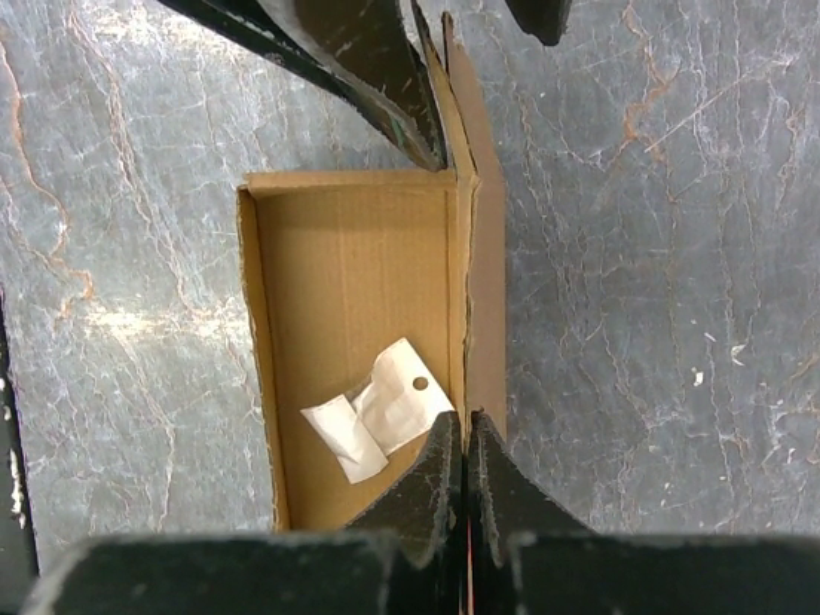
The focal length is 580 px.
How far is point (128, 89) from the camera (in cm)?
25.5
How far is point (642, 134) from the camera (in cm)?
28.0
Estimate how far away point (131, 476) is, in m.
0.30
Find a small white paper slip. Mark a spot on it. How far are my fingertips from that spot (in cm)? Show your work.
Where the fingertips would meet: at (463, 428), depth ≈ 14.9 cm
Small white paper slip: at (364, 427), depth ≈ 29.2 cm
Ahead = object depth - fingertip depth = 29.2 - 14.9 = 14.3 cm
Right of the fingertips ≈ -5.2 cm
Down from the fingertips ≈ 1.7 cm
Distance = sqrt(ahead^2 + right^2 + down^2) = sqrt(14.3^2 + (-5.2)^2 + 1.7^2) = 15.3 cm
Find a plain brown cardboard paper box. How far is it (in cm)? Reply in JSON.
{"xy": [364, 259], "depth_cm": 27.8}
